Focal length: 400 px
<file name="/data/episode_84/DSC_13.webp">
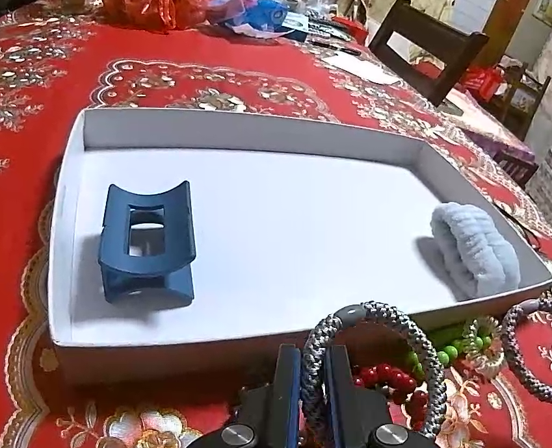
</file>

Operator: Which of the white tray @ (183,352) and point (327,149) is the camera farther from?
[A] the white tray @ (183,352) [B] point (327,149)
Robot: [B]
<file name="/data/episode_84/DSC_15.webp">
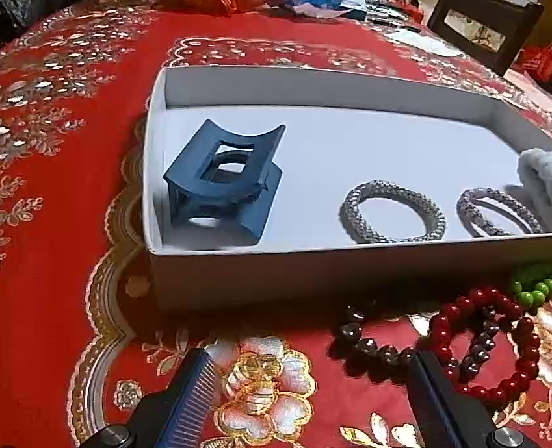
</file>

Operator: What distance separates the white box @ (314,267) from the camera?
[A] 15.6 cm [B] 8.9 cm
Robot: [A]
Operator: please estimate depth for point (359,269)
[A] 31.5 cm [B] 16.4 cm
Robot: [B]
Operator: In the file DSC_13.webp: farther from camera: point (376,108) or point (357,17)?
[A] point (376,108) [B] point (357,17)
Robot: [B]
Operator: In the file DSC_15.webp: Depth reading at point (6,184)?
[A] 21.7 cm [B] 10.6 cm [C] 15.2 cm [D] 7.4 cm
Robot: [A]
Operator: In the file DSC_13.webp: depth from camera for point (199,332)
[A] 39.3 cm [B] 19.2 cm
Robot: [B]
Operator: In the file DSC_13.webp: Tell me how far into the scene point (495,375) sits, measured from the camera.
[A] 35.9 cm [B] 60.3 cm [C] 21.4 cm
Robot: [C]
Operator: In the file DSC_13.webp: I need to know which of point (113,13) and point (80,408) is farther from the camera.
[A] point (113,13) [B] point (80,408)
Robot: [A]
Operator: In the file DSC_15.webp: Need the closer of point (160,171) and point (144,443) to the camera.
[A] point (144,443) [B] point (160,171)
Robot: [A]
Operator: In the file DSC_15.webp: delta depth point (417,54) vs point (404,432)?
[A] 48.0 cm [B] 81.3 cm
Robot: [A]
